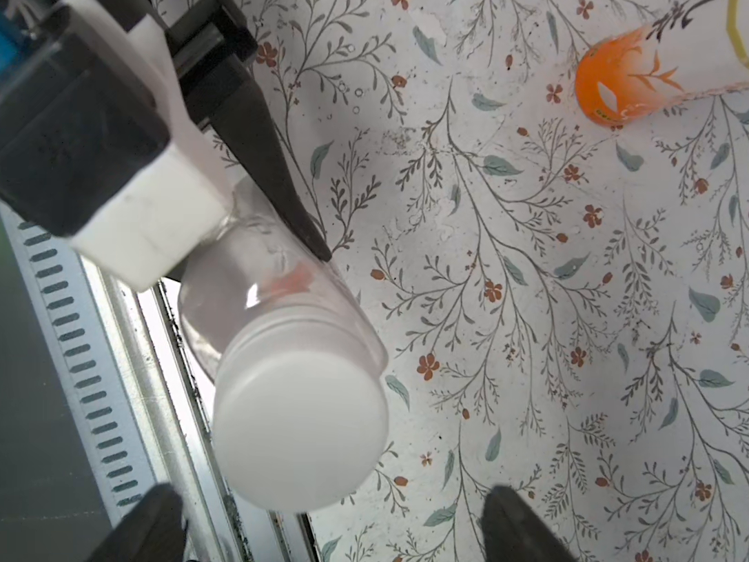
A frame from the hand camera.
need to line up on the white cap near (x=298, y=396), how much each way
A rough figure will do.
1 centimeter to the left and 2 centimeters up

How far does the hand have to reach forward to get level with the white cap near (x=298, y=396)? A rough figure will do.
around 1 centimeter

